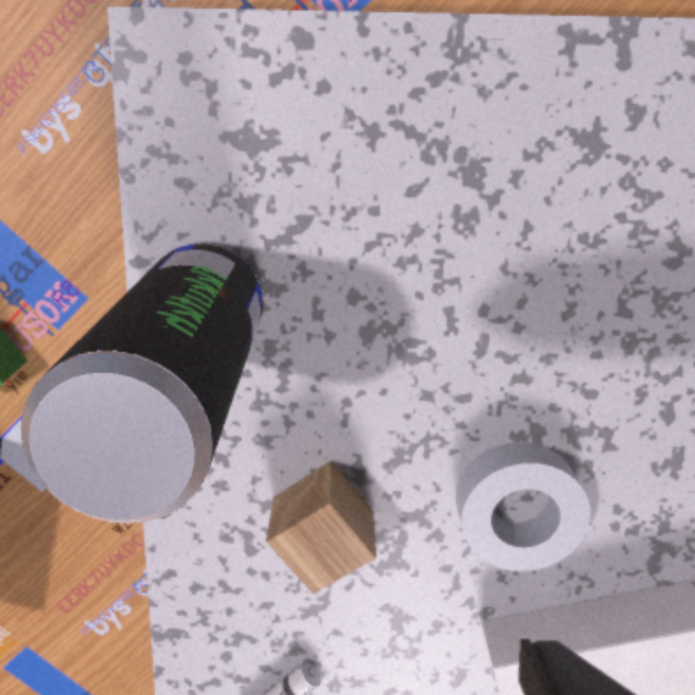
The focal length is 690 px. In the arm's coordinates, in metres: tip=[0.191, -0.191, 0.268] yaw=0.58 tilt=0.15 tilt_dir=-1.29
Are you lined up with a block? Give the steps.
Block: pixel (322, 528)
Spot straight below the gripper: (311, 269)
Error right in the picture ≈ 0.006 m
Error up in the picture ≈ -0.109 m
Picture right, in the arm's axes = (cos(yaw), sin(yaw)) = (cos(0.58), sin(0.58)) = (0.836, 0.548)
Picture up, in the arm's axes = (-sin(yaw), cos(yaw)) = (-0.548, 0.836)
Move = error right × picture right + error up × picture up = 0.006 × (0.836, 0.548) + (-0.109) × (-0.548, 0.836) = (0.065, -0.088) m
New position = tip + move = (0.191, -0.191) + (0.065, -0.088) = (0.256, -0.279) m
Distance to move = √(0.065² + (-0.088)²) = 0.109 m
Lined up (within 0.02 m)? 0.109 ≥ 0.02, so no
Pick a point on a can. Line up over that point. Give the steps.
Can: pixel (146, 389)
Spot straight below the gripper: (311, 269)
Error right in the picture ≈ -0.037 m
Error up in the picture ≈ 0.004 m
Picture right, in the arm's axes = (cos(yaw), sin(yaw)) = (cos(0.58), sin(0.58)) = (0.836, 0.548)
Picture up, in the arm's axes = (-sin(yaw), cos(yaw)) = (-0.548, 0.836)
Move = error right × picture right + error up × picture up = -0.037 × (0.836, 0.548) + 0.004 × (-0.548, 0.836) = (-0.033, -0.017) m
New position = tip + move = (0.191, -0.191) + (-0.033, -0.017) = (0.158, -0.208) m
Distance to move = √((-0.033)² + (-0.017)²) = 0.037 m
Lined up already (within 0.02 m)? 0.037 ≥ 0.02, so no
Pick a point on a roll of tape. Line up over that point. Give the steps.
Roll of tape: pixel (528, 535)
Spot straight below the gripper: (311, 269)
Error right in the picture ≈ 0.106 m
Error up in the picture ≈ -0.129 m
Picture right, in the arm's axes = (cos(yaw), sin(yaw)) = (cos(0.58), sin(0.58)) = (0.836, 0.548)
Picture up, in the arm's axes = (-sin(yaw), cos(yaw)) = (-0.548, 0.836)
Move = error right × picture right + error up × picture up = 0.106 × (0.836, 0.548) + (-0.129) × (-0.548, 0.836) = (0.159, -0.050) m
New position = tip + move = (0.191, -0.191) + (0.159, -0.050) = (0.350, -0.241) m
Distance to move = √(0.159² + (-0.050)²) = 0.167 m
Lined up already (within 0.02 m)? 0.167 ≥ 0.02, so no
